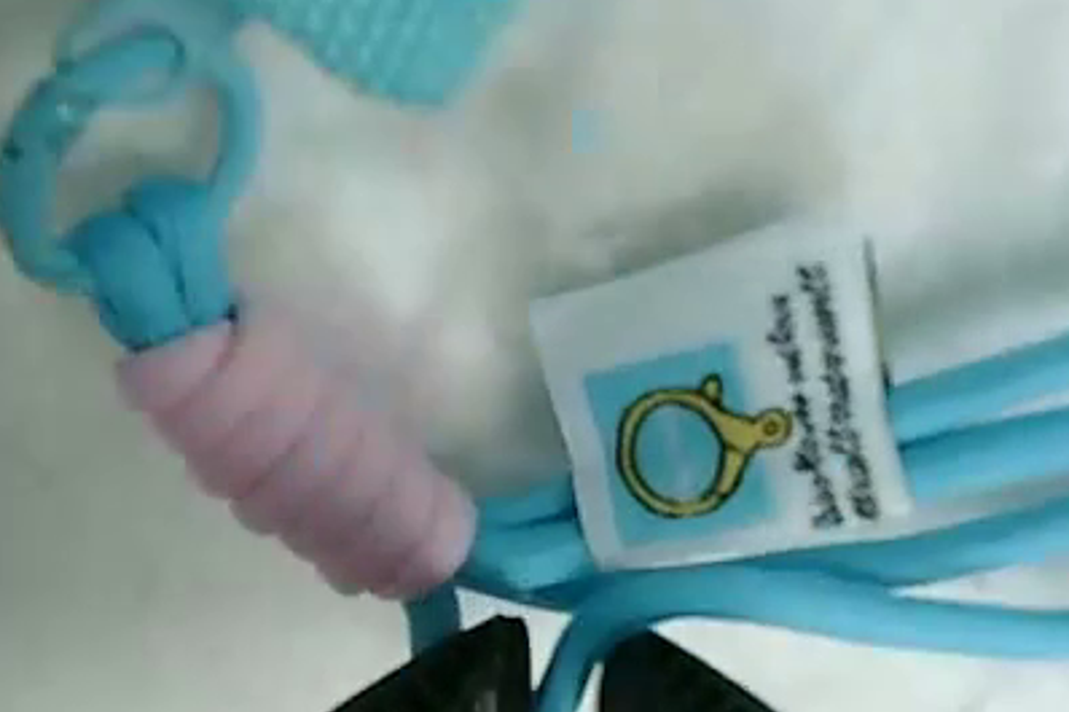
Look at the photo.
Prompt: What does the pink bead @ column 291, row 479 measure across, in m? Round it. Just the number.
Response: 0.02

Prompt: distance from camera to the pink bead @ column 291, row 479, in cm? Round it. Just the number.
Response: 14

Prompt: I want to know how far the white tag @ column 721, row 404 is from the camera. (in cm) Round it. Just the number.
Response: 14

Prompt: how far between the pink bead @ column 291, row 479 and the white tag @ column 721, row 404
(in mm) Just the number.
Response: 50

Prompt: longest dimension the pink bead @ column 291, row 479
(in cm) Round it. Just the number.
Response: 4

